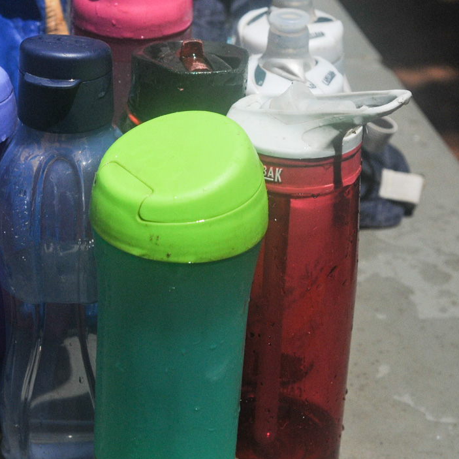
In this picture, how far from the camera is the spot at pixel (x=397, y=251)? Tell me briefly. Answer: That's 37 inches.
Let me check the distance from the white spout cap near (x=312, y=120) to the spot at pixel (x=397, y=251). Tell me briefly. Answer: roughly 13 inches
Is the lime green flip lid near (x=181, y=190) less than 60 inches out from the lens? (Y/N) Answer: Y.
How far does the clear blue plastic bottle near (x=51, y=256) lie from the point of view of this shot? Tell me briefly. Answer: Its depth is about 27 inches.
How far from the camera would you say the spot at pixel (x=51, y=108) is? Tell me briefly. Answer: Approximately 26 inches.
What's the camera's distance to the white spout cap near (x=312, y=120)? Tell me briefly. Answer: About 25 inches.
